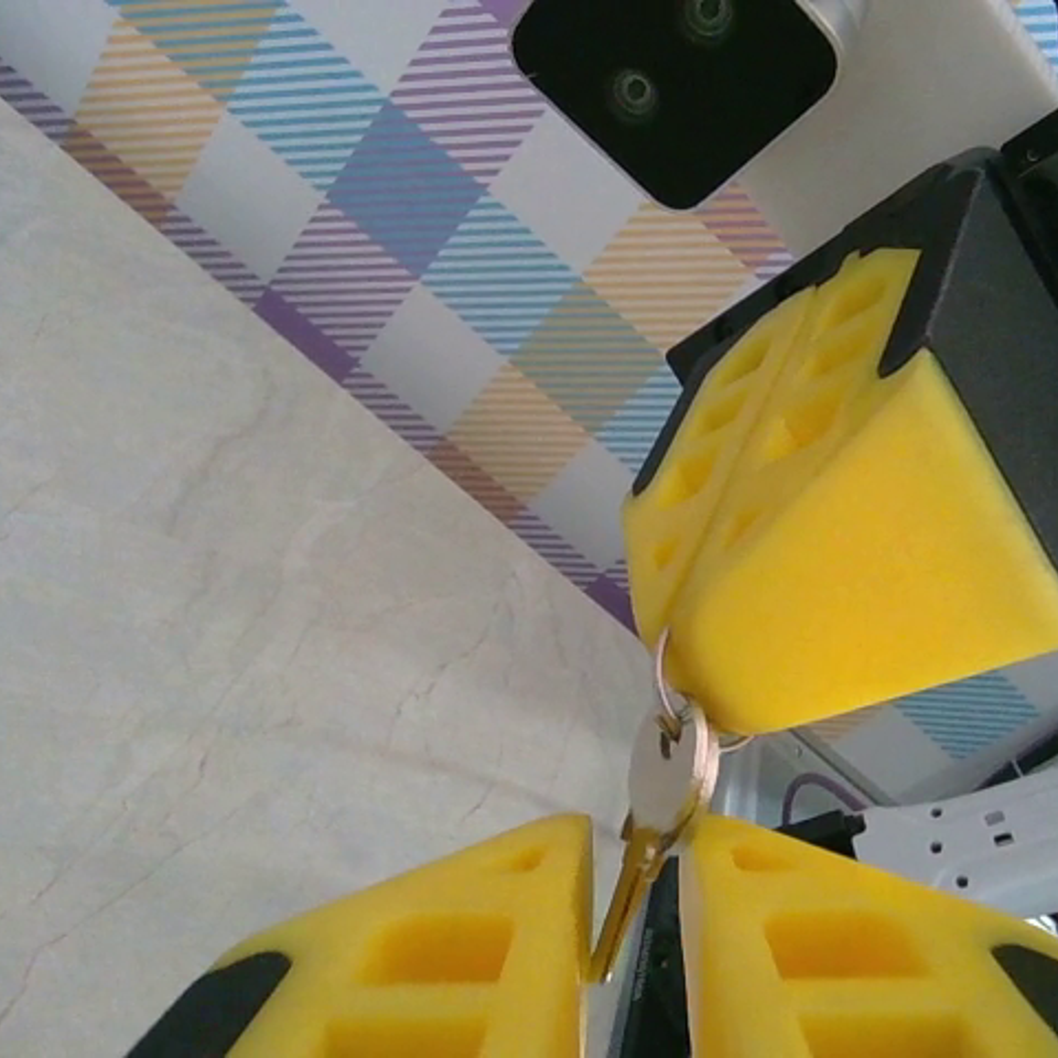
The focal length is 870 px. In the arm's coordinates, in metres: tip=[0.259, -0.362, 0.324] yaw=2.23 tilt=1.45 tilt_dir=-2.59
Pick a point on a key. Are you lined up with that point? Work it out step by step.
Key: pixel (664, 772)
Spot straight below the gripper: (636, 859)
Error right in the image ≈ -0.006 m (measured parallel to the ground, though from here the point appears right of the landing spot)
Error up in the image ≈ 0.002 m
Image right, in the arm's axes = (cos(yaw), sin(yaw)) = (cos(2.23), sin(2.23)) = (-0.612, 0.790)
Image up, in the arm's axes = (-sin(yaw), cos(yaw)) = (-0.790, -0.612)
Move = error right · image right + error up · image up = -0.006 · (-0.612, 0.790) + 0.002 · (-0.790, -0.612) = (0.002, -0.006) m
Target = tip + move = (0.259, -0.362) + (0.002, -0.006) = (0.261, -0.368) m
Distance to move = √(0.002² + (-0.006)²) = 0.006 m
Lined up (within 0.02 m)? 0.006 < 0.02, so yes
